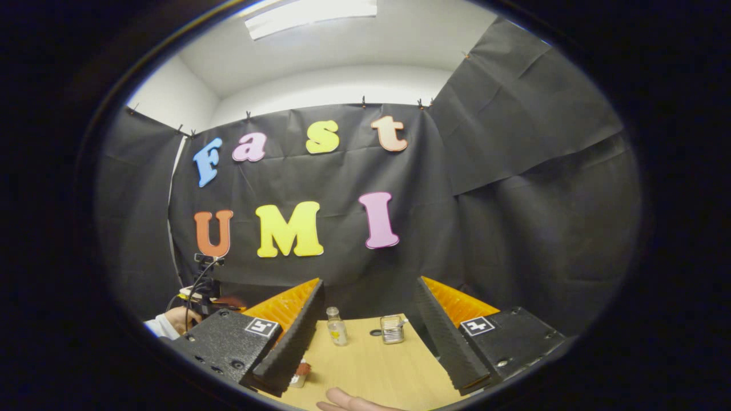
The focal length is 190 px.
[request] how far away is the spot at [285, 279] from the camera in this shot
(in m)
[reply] Its depth is about 0.790 m.
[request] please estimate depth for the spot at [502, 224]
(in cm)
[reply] About 59.6 cm from the camera.
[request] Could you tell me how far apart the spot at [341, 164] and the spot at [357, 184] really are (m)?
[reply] Close to 0.162 m.
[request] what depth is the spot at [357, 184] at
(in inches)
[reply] 36.5 in from the camera.
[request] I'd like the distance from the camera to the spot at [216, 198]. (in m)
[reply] Depth: 0.799 m.
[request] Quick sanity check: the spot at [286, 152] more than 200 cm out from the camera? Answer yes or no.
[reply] No.
